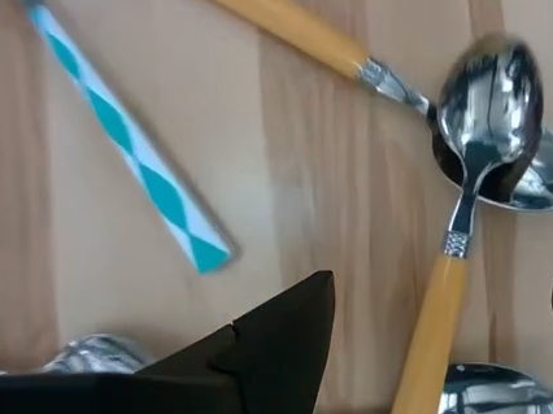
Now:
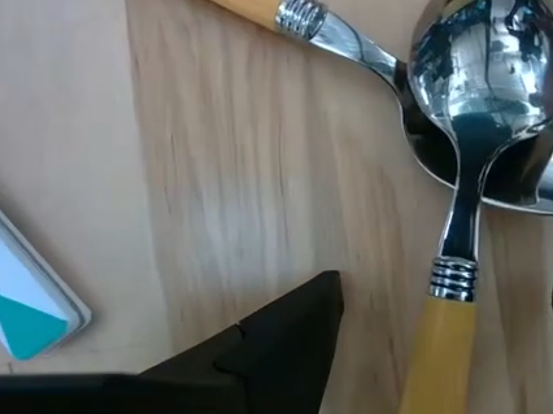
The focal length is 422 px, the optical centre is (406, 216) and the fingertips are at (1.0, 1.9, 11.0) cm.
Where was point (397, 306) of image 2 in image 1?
[420, 258]
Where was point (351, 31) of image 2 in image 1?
[402, 84]
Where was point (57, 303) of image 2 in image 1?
[222, 242]
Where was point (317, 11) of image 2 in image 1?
[381, 69]
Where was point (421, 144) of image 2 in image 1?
[441, 160]
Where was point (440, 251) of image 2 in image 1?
[450, 227]
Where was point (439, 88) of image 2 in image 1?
[457, 122]
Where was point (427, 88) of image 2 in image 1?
[449, 122]
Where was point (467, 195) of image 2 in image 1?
[468, 196]
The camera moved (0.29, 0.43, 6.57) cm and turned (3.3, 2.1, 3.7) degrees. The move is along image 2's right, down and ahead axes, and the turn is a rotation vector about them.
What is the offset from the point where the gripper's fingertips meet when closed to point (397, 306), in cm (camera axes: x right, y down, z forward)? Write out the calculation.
Match in image 1: (420, 258)
Lens distortion: small
With the camera's turn undone = (420, 258) rotated by (-3.3, -2.1, -3.7) degrees = (408, 282)
Disparity in y = 282 - 306 = -24 px
Pixels from centre = 282 - 216 = 66 px
Depth = (focal length × move down - pixels from centre × move ahead) / disparity = (422 × 0.43 - 66 × 6.57) / (-24) = (181.46 - 433.62) / (-24) = -252.16 / (-24) = 10.5 cm
Right of the camera = (x - centre x) × depth / focal length = (397 - 406) × 10.5 / 422 = -0.2 cm
Down from the camera = (y - centre y) × depth / focal length = (306 - 216) × 10.5 / 422 = 2.2 cm
Offset = (right, down, depth) - fingertips = (-0.2, 2.2, 10.5) - (1.0, 1.9, 11.0) = (-1.2, 0.3, -0.5) cm
Is that point where the fingertips would close? yes
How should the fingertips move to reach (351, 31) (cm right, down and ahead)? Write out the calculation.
Match in image 1: (402, 84)
Lens distortion: small
With the camera's turn undone = (402, 84) rotated by (-3.3, -2.1, -3.7) degrees = (379, 111)
Disparity in y = 111 - 31 = 80 px
Pixels from centre = 111 - 216 = -105 px
Depth = (focal length × move down - pixels from centre × move ahead) / disparity = (422 × 0.43 - (-105) × 6.57) / 80 = (181.46 - (-689.85)) / 80 = 871.31 / 80 = 10.9 cm
Right of the camera = (x - centre x) × depth / focal length = (351 - 406) × 10.9 / 422 = -1.4 cm
Down from the camera = (y - centre y) × depth / focal length = (31 - 216) × 10.9 / 422 = -4.8 cm
Offset = (right, down, depth) - fingertips = (-1.4, -4.8, 10.9) - (1.0, 1.9, 11.0) = (-2.4, -6.7, -0.1) cm
Is that point where the fingertips would close? no
